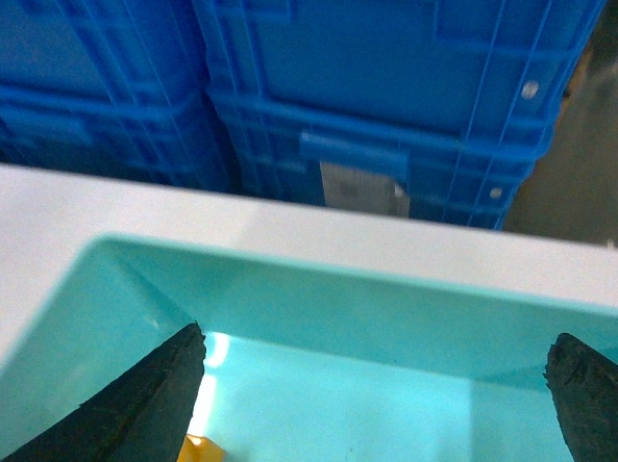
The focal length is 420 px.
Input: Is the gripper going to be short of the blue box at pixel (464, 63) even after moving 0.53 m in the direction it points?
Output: No
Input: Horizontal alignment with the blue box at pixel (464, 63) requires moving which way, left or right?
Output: Right
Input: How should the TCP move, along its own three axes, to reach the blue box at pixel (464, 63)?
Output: 0.078 m to the right / 0.035 m up / 0.247 m forward
